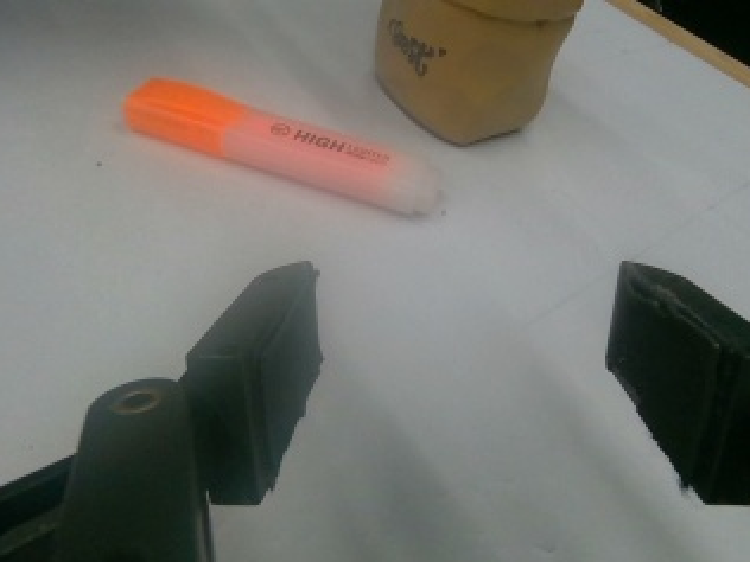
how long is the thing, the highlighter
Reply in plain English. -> My estimate is 12.0 cm.
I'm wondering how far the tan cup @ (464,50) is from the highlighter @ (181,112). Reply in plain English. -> Straight line: 10.9 cm.
